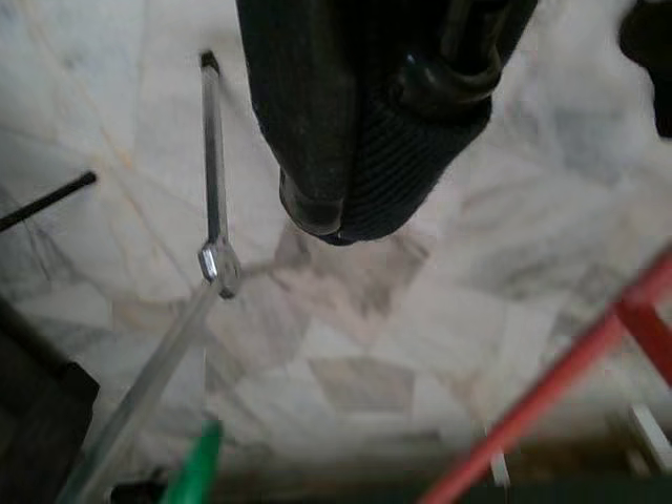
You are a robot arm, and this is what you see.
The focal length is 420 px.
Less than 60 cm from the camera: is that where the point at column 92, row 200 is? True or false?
False.
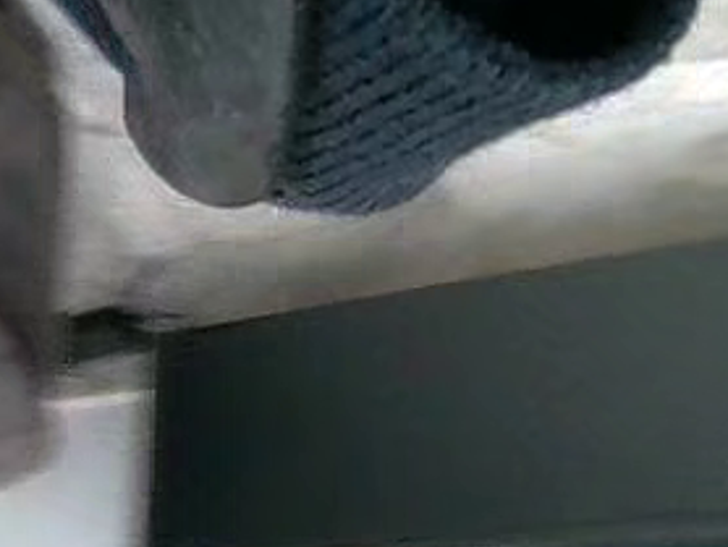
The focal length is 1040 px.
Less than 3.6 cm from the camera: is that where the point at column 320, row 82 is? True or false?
False.
